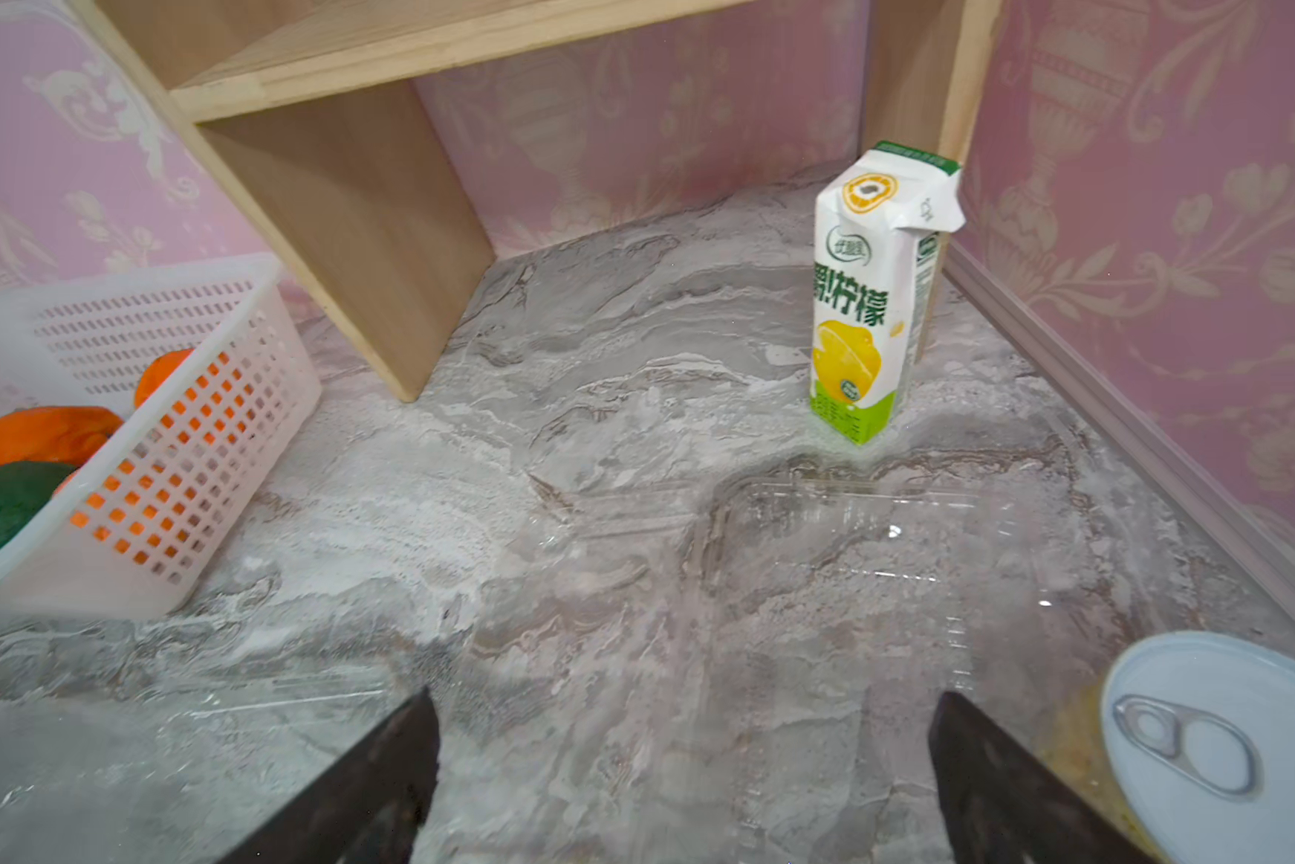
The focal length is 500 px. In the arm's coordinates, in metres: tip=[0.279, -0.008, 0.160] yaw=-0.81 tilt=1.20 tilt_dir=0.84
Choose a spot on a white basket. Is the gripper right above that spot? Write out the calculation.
White basket: pixel (114, 552)
Where the gripper would land: (745, 828)
Offset right in the image ~ -0.334 m
Offset up in the image ~ 0.110 m
Image right, in the arm's axes = (cos(yaw), sin(yaw)) = (cos(-0.81), sin(-0.81)) = (0.689, -0.724)
Image up, in the arm's axes = (-sin(yaw), cos(yaw)) = (0.724, 0.689)
Move = offset right * image right + offset up * image up = -0.334 * (0.689, -0.724) + 0.110 * (0.724, 0.689) = (-0.150, 0.318) m
New position = tip + move = (0.279, -0.008) + (-0.150, 0.318) = (0.129, 0.310) m
Length of the move = sqrt((-0.150)**2 + 0.318**2) = 0.352 m
Lined up (within 0.02 m)? 0.352 >= 0.02, so no
